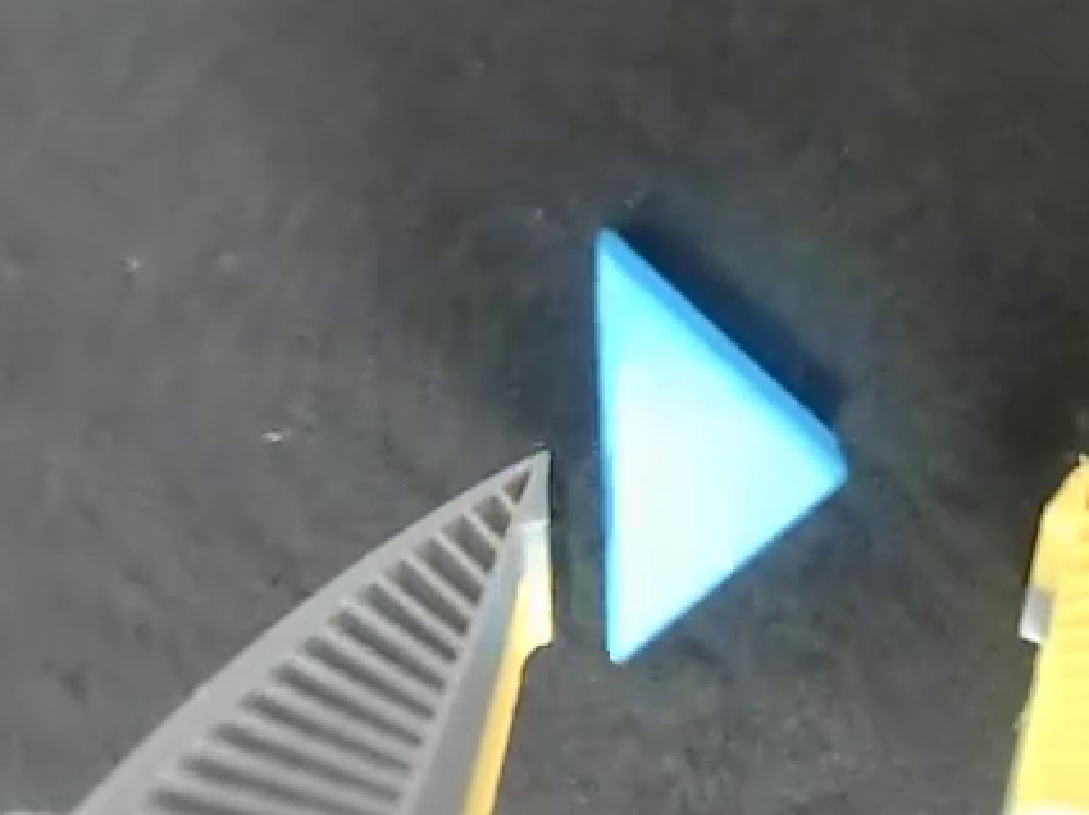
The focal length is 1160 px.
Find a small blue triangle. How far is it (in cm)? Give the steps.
Pixel: (693, 439)
Opposite edges: (601, 447), (837, 439)
Apparent size = sqrt((837 - 601)^2 + (447 - 439)^2) = 236 px
Actual size ≈ 2.3 cm
Distance = focal length * actual size / apparent size = 1160 * 2.3 / 236 = 11.3 cm
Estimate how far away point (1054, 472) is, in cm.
12.0
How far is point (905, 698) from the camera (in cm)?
13.3
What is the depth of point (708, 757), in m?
0.14
